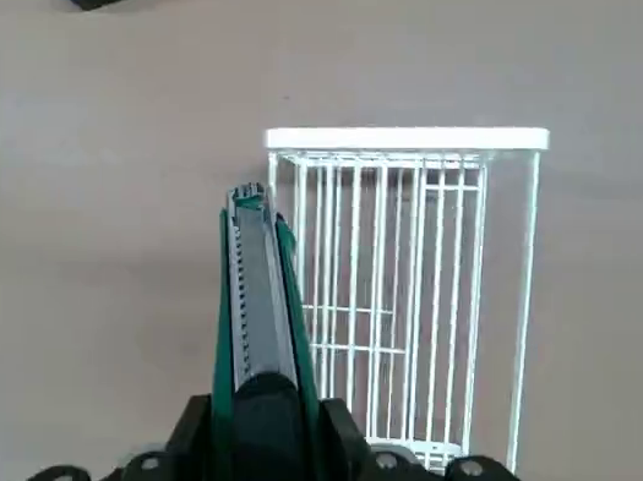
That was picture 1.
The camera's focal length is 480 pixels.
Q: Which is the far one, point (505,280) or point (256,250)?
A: Point (505,280).
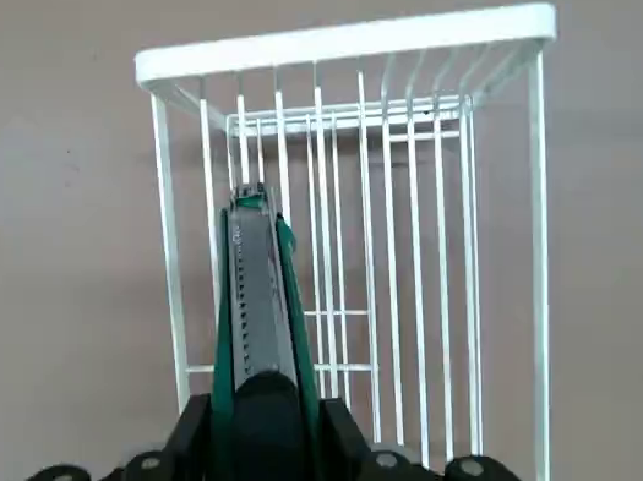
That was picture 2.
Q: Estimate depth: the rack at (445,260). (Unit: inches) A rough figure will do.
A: 15 inches.
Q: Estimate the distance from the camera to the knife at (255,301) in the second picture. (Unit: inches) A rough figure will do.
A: 6 inches.
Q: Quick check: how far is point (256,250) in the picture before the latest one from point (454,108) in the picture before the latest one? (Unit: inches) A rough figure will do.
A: 14 inches.
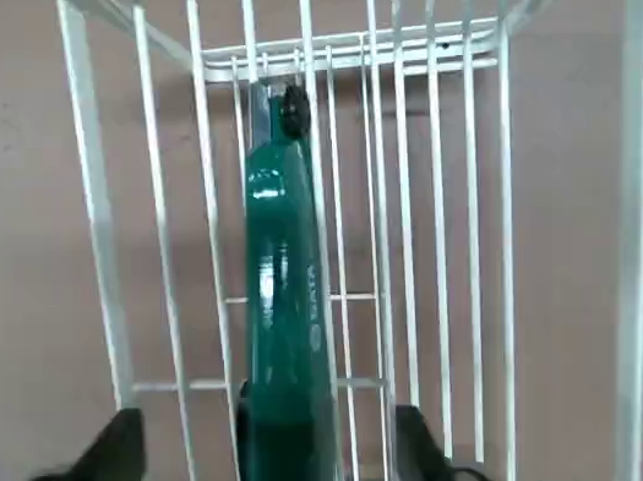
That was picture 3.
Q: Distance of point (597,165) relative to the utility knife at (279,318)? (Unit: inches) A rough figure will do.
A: 10 inches.
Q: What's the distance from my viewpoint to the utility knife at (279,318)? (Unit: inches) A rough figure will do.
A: 6 inches.
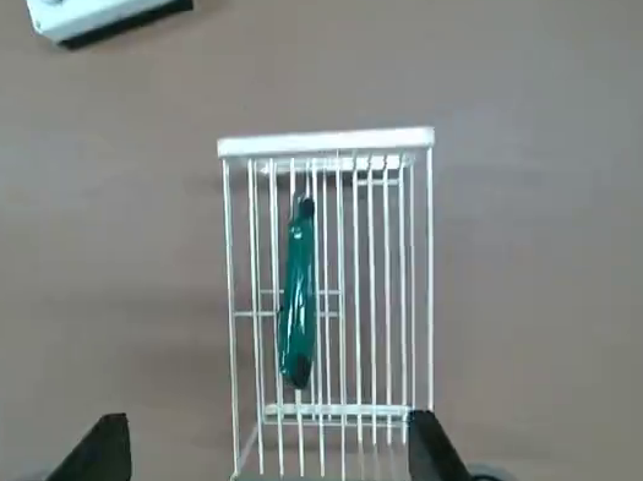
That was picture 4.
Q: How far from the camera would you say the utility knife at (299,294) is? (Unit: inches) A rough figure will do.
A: 17 inches.
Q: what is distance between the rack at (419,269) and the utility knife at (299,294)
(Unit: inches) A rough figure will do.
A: 7 inches.
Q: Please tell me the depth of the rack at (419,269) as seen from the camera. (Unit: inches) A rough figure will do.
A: 22 inches.
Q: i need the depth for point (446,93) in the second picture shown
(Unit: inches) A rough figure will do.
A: 14 inches.
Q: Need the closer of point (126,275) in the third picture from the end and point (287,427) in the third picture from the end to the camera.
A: Point (287,427) in the third picture from the end.
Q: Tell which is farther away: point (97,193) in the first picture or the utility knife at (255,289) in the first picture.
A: Point (97,193) in the first picture.
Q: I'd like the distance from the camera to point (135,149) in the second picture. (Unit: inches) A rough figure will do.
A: 15 inches.
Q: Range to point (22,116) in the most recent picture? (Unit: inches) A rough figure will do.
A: 23 inches.
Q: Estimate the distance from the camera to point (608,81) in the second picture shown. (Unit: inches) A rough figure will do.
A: 14 inches.
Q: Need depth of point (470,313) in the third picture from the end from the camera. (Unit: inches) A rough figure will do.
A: 15 inches.
